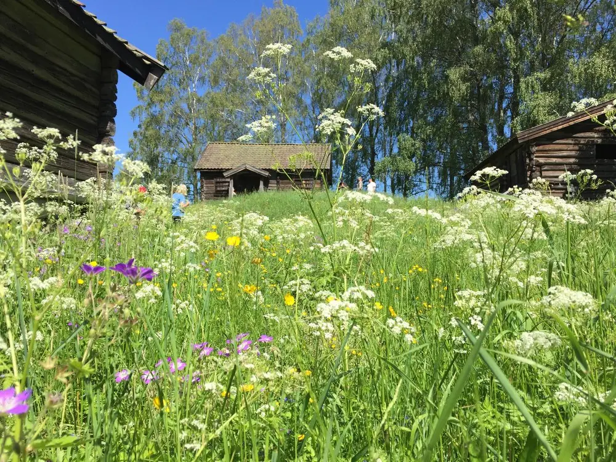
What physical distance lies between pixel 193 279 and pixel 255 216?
854 millimetres

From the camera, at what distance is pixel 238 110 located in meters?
35.3

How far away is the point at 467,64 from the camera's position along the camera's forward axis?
25.0m

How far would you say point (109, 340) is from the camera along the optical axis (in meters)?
1.70

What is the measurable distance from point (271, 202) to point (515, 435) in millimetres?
15991

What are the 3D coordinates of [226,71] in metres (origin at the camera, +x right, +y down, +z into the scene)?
(-6.63, -13.08, 35.62)

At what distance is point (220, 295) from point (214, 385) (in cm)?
157

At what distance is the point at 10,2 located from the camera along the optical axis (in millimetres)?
6570

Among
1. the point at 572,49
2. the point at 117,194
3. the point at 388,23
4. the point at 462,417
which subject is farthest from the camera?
the point at 388,23

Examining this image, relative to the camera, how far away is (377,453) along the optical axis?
85cm

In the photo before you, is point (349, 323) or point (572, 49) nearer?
point (349, 323)

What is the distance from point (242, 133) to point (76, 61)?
30287 millimetres

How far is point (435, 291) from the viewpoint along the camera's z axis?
8.25 ft

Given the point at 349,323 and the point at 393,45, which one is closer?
the point at 349,323

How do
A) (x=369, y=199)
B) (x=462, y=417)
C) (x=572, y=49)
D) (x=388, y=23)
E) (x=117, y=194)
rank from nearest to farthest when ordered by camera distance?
1. (x=462, y=417)
2. (x=117, y=194)
3. (x=369, y=199)
4. (x=572, y=49)
5. (x=388, y=23)

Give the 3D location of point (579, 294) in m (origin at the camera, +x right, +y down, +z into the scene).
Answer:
(0.68, 0.16, 1.10)

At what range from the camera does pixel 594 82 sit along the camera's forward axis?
20797 millimetres

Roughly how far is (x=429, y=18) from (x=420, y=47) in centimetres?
158

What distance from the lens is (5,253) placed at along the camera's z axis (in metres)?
1.03

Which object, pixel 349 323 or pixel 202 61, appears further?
pixel 202 61

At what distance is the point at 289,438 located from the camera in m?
1.29

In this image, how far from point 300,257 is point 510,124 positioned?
22.7 m

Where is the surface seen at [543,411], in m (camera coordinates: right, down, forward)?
(0.70, 0.54, 1.29)
